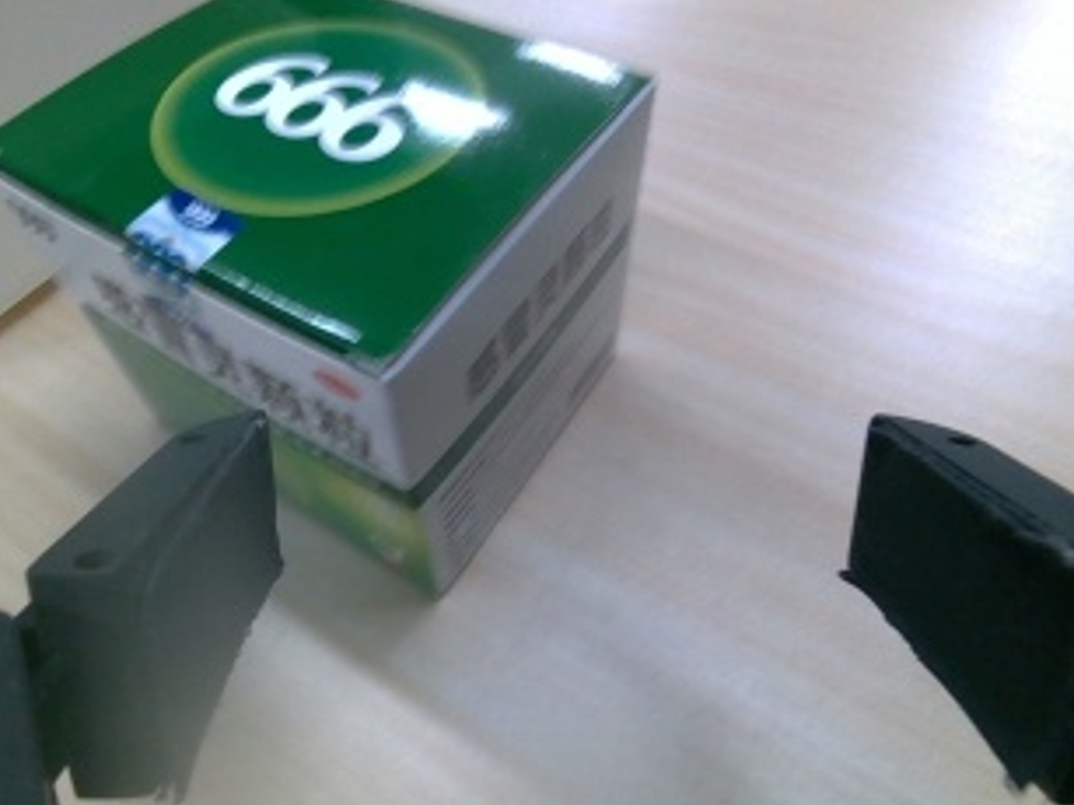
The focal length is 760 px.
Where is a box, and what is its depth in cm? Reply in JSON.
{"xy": [341, 250], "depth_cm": 10.5}
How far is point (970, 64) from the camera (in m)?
0.257
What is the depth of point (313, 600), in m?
0.154
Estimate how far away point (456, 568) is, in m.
0.151
